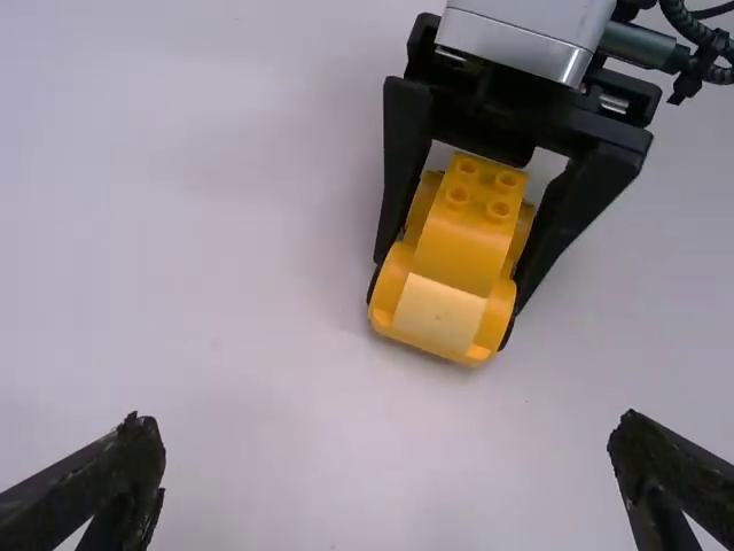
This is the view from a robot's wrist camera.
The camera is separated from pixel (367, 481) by 17cm.
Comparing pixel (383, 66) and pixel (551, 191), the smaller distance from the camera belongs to pixel (551, 191).
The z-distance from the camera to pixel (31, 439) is 17cm.
